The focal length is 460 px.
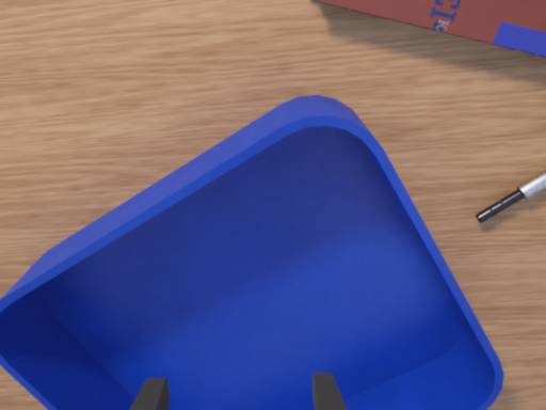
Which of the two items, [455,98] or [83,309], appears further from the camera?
[83,309]

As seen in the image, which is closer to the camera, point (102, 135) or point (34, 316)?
point (102, 135)

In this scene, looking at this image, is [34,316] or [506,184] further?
[34,316]

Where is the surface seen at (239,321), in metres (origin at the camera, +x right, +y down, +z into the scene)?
(-0.024, 0.082, 0.327)

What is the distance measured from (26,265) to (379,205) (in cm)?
23.8

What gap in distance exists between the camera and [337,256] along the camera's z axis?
0.307 meters

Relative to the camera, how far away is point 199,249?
0.305 meters

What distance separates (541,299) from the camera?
323 mm

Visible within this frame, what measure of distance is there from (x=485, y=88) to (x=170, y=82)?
0.181 m

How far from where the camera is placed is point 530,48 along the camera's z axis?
0.245 metres

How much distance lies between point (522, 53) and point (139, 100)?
219 millimetres

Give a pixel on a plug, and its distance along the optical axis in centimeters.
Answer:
[515,196], 28.5 centimeters

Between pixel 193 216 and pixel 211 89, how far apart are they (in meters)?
0.080

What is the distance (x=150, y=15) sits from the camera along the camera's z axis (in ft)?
0.828

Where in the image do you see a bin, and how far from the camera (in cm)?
(255,285), 31.5 cm

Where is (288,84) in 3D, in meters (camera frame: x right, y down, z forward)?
(0.009, -0.069, 0.266)

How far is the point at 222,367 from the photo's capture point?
34.3 centimetres

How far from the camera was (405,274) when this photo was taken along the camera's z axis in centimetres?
31.2

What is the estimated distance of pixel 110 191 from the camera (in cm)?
29.2
